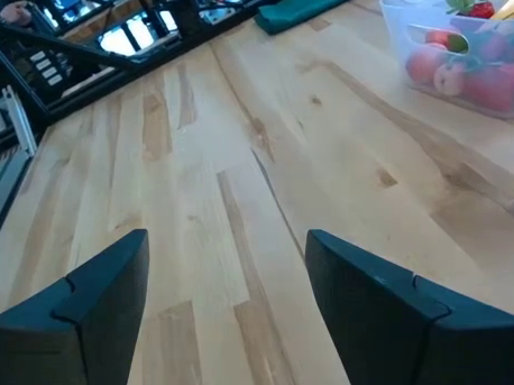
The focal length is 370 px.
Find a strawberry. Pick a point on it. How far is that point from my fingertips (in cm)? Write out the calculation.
Where the fingertips would meet: pixel (240, 246), depth ≈ 10.9 cm
Strawberry: pixel (492, 81), depth ≈ 27.2 cm
Ahead = object depth - fingertip depth = 27.2 - 10.9 = 16.3 cm
Right of the fingertips ≈ 20.6 cm
Down from the fingertips ≈ -9.6 cm
Total distance = √(ahead² + right² + down²) = √(16.3² + 20.6² + (-9.6)²) = 28.0 cm
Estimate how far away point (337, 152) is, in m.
0.320
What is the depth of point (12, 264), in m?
0.427
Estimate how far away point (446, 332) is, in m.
0.056
